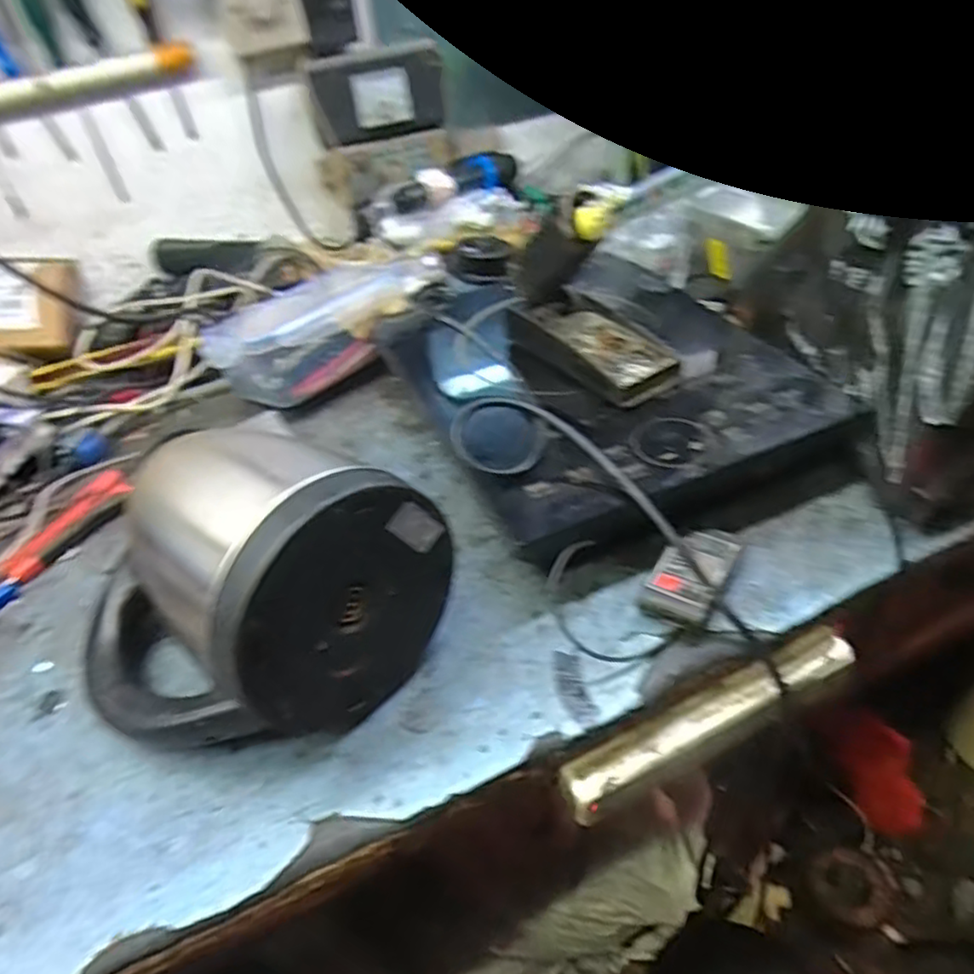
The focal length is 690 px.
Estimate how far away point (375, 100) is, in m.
0.83
